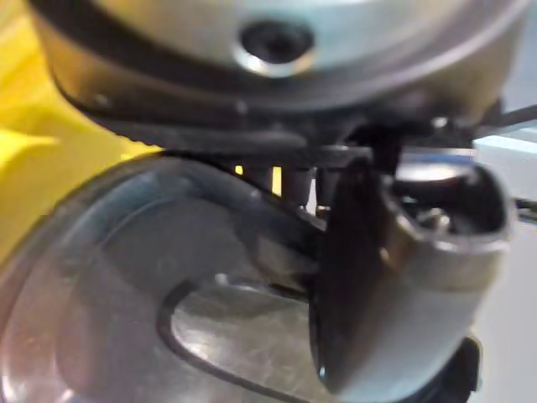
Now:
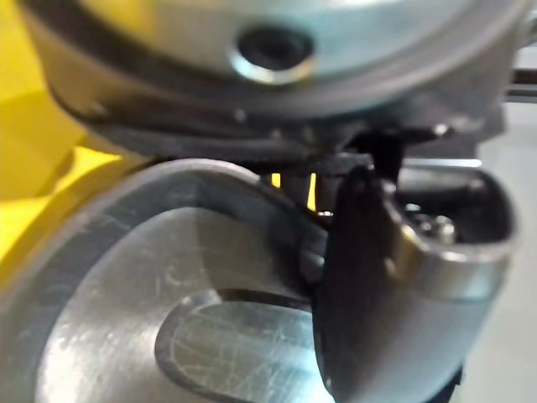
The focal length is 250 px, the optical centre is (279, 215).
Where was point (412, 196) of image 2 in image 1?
on the gripper
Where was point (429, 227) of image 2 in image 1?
on the gripper
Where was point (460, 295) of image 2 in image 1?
on the gripper
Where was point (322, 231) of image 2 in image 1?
on the gripper
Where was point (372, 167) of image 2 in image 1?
on the gripper
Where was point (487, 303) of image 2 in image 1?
on the gripper
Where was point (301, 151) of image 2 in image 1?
on the gripper
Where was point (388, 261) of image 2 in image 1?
on the gripper
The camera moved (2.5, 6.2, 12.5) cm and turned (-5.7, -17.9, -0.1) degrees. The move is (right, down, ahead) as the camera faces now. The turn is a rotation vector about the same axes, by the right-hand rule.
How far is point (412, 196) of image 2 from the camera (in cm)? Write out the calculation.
Match in image 1: it moves with the camera, so can't triangulate
Depth: about 4.3 cm
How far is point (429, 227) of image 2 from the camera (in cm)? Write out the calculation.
Match in image 1: it moves with the camera, so can't triangulate
Depth: about 3.9 cm
